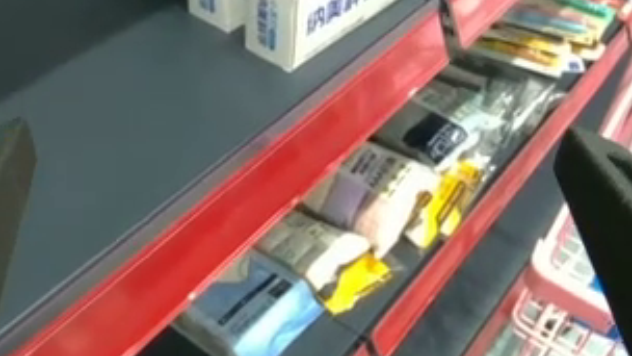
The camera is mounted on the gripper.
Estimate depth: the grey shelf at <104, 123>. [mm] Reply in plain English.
Seen from the camera, the grey shelf at <104, 123> lies at a depth of 363 millimeters.

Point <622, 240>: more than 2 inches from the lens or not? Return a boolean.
true

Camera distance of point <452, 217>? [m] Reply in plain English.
Measured from the camera, point <452, 217> is 0.879 meters away.

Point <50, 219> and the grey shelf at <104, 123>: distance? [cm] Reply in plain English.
A string stretched from point <50, 219> to the grey shelf at <104, 123> would measure 7.4 centimeters.

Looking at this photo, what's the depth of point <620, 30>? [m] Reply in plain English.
The camera is separated from point <620, 30> by 1.259 meters.

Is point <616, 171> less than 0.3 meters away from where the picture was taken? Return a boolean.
true

